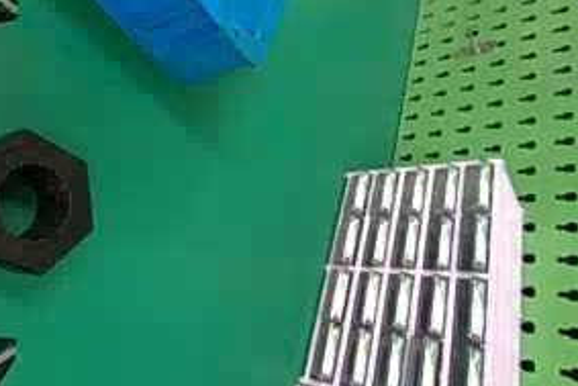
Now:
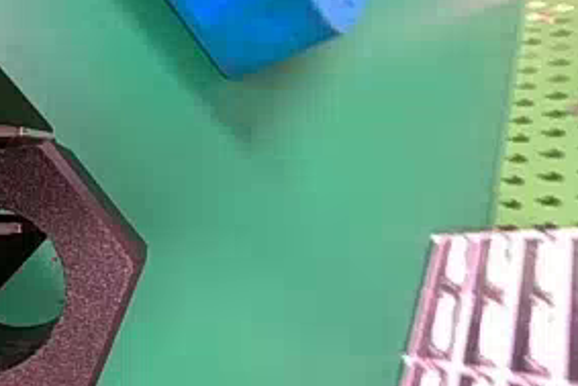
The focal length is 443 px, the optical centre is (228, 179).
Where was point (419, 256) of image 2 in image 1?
[338, 190]
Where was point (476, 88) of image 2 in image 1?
[381, 41]
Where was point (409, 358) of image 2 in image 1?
[329, 267]
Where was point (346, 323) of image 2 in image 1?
[280, 249]
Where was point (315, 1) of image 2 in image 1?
[237, 47]
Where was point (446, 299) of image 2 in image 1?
[354, 221]
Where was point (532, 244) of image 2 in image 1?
[411, 175]
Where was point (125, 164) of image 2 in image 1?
[117, 168]
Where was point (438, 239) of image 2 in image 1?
[350, 177]
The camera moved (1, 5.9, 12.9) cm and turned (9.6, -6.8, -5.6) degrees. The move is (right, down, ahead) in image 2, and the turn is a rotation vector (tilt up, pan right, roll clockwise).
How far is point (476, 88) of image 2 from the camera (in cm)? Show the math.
In image 1: (381, 41)
Lens distortion: small
With the camera's turn undone = (381, 41) rotated by (-9.6, 6.8, 5.6) degrees = (446, 132)
Disparity in y = 132 - 88 = 44 px
Pixels from centre = 132 - 179 = -47 px
Depth = (focal length · move down - pixels from centre · move ahead) / disparity = (443 · 5.9 - (-47) · 12.9) / 44 = (2613.7 - (-606.3)) / 44 = 3220 / 44 = 73.2 cm
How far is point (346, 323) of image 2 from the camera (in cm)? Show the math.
In image 1: (280, 249)
Lens distortion: small
With the camera's turn undone = (280, 249) rotated by (-9.6, 6.8, 5.6) degrees = (326, 338)
Disparity in x = 326 - 346 = -20 px
Pixels from centre = 326 - 228 = 98 px
Depth = (focal length · move right - pixels from centre · move ahead) / disparity = (443 · 1 - 98 · 12.9) / (-20) = (443 - 1264.2) / (-20) = -821.2 / (-20) = 41.1 cm
